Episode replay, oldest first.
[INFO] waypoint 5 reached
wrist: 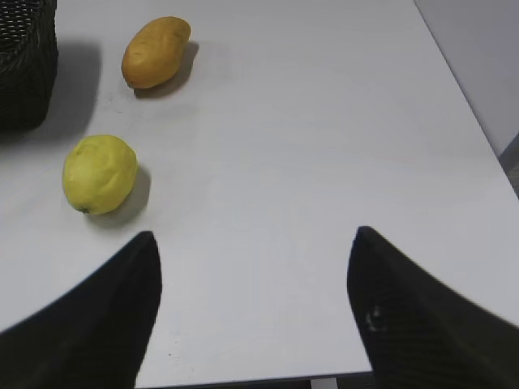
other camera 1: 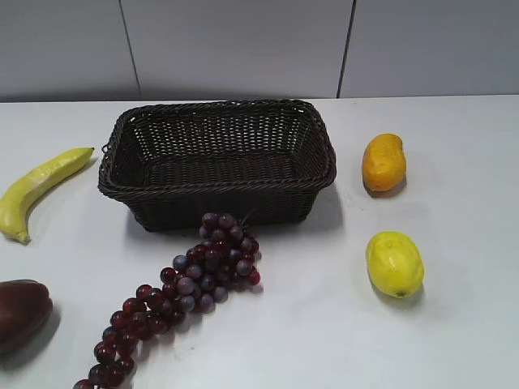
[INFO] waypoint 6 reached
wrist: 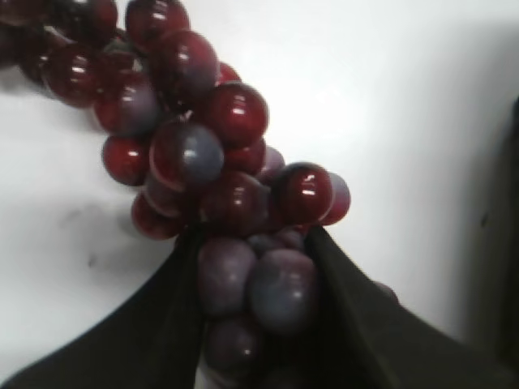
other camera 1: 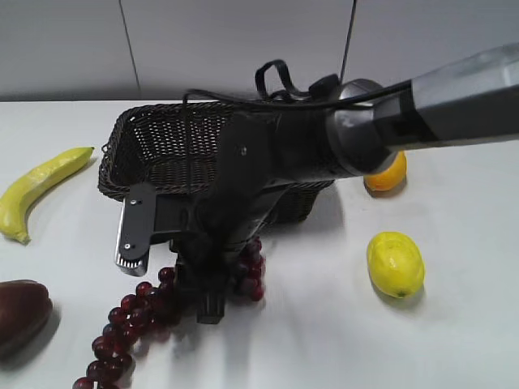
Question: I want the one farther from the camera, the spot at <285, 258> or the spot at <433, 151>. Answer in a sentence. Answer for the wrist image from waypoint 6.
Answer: Of the spot at <285, 258> and the spot at <433, 151>, the one sitting further away is the spot at <433, 151>.

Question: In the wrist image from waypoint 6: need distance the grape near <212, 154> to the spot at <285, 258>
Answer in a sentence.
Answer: The 3D distance between the grape near <212, 154> and the spot at <285, 258> comes to 3.0 cm.

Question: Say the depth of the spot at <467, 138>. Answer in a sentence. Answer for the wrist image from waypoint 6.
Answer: The camera's distance to the spot at <467, 138> comes out to 15.0 cm.

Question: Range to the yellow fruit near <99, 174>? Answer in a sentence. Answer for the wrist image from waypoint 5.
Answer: In camera coordinates, the yellow fruit near <99, 174> has a depth of 33.7 cm.

